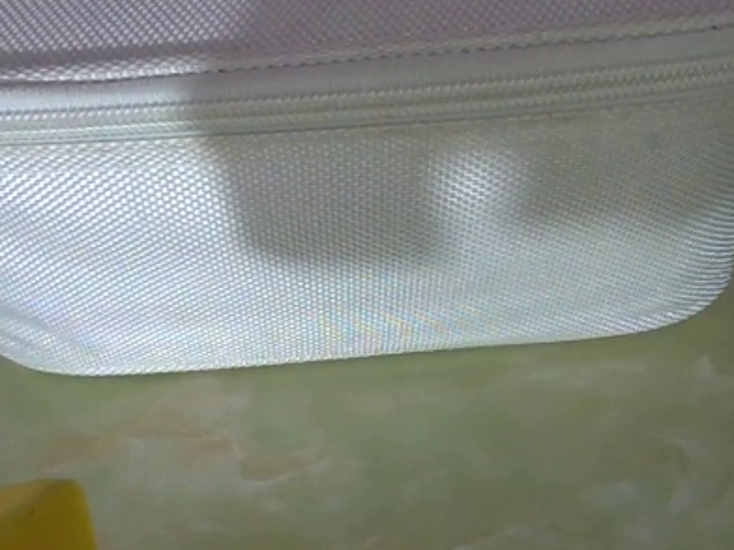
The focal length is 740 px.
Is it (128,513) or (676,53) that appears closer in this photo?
(676,53)

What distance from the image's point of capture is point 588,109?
0.131 m

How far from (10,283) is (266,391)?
0.066 meters

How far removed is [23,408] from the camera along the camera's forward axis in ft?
0.679

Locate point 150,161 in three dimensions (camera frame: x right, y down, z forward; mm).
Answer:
(-41, -22, 144)

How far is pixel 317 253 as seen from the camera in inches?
6.41

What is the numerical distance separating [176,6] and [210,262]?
2.12 inches

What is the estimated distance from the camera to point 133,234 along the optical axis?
0.526ft

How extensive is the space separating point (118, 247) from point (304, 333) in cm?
4.9

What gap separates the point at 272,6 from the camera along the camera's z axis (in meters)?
0.139

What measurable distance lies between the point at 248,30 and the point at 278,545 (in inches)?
4.40

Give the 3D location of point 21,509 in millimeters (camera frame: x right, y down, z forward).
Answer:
(-38, 26, 87)

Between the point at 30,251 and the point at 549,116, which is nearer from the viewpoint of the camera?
the point at 549,116

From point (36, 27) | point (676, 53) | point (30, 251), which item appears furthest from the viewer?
point (30, 251)

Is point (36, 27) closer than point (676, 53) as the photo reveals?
No

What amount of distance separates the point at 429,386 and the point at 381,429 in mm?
17

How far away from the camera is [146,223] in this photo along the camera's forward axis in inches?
6.20

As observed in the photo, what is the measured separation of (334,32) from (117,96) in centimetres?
4.0

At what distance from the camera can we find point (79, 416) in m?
0.203

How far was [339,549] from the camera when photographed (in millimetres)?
169

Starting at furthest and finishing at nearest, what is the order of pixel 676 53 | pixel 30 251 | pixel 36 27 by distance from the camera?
1. pixel 30 251
2. pixel 36 27
3. pixel 676 53

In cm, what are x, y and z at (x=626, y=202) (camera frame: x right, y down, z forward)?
(5.5, -1.5, 14.9)

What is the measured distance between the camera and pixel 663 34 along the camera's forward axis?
12.2cm
